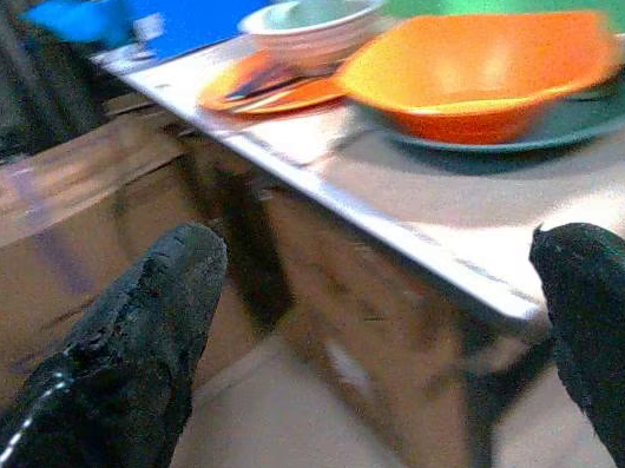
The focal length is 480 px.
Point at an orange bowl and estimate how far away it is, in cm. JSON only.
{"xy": [461, 78], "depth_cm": 38.3}
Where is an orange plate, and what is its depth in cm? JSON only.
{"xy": [307, 93], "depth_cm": 45.7}
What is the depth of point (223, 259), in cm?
9.9
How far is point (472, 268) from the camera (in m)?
0.240
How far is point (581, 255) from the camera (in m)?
0.081
